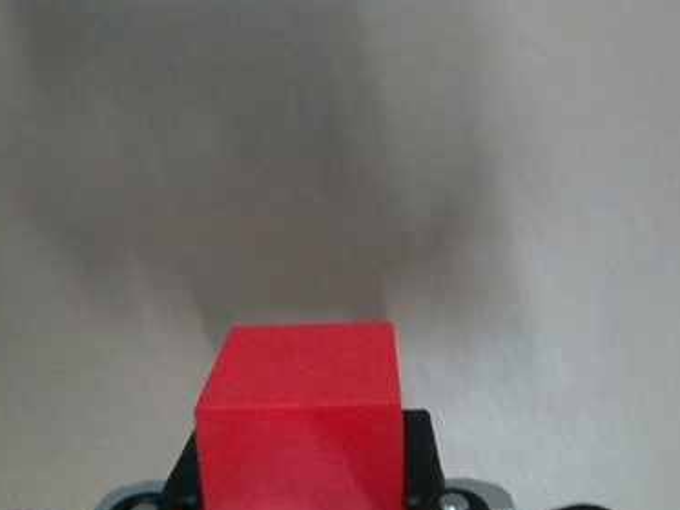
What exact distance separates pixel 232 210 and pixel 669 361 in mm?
129

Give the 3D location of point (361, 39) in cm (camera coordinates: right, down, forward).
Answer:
(0.6, -5.9, 18.9)

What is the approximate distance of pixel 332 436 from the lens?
121mm

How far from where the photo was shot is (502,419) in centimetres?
20.1

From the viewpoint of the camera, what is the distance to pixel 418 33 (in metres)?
0.188

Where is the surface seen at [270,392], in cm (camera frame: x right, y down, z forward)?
(-1.2, 2.4, 12.6)

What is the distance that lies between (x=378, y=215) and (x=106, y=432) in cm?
10.0

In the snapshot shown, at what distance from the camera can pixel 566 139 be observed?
0.189 meters

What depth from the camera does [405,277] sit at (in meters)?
0.197

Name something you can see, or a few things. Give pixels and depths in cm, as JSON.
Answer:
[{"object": "bright red matte cube", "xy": [299, 452], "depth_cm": 12.2}]

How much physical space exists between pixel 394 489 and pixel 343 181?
94mm

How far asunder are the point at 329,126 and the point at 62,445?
12.0cm

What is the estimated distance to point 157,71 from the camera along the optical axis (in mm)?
194

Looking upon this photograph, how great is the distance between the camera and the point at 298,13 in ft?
0.620

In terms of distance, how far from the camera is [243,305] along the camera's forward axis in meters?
0.201
